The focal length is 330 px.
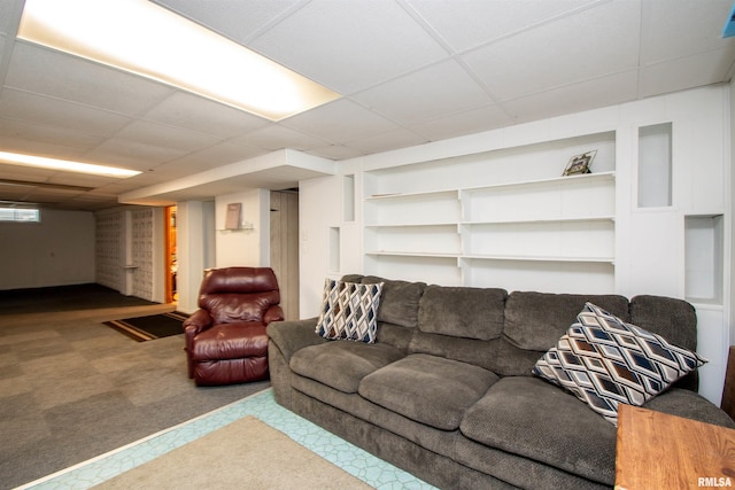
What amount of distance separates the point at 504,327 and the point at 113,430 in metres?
2.87

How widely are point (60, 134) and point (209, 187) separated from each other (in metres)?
1.89

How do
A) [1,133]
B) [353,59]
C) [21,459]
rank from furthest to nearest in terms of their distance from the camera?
[1,133], [21,459], [353,59]

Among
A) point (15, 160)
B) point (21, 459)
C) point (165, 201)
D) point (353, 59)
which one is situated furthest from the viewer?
point (165, 201)

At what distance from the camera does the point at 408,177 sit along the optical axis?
361 cm

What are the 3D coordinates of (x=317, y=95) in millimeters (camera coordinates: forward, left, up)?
(2283, 343, 1026)

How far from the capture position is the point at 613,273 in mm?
2484

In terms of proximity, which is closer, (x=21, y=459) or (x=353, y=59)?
(x=353, y=59)

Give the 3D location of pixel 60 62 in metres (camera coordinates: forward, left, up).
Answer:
(1.76, 1.63, 0.97)

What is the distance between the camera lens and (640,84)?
2.00m

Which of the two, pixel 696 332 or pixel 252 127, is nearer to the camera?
pixel 696 332

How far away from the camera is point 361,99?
2.22 meters

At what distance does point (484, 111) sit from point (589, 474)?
7.22 feet

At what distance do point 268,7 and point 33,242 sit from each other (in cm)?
1163

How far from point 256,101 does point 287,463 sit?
94.5 inches

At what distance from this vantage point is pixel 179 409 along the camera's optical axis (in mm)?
2660

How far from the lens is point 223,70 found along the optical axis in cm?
201

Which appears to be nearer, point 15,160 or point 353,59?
point 353,59

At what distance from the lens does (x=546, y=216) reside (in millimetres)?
2752

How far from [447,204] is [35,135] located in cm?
379

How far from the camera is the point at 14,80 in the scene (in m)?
1.94

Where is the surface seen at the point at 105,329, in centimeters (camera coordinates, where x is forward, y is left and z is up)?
(507, 400, -130)

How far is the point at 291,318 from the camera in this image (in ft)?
17.5
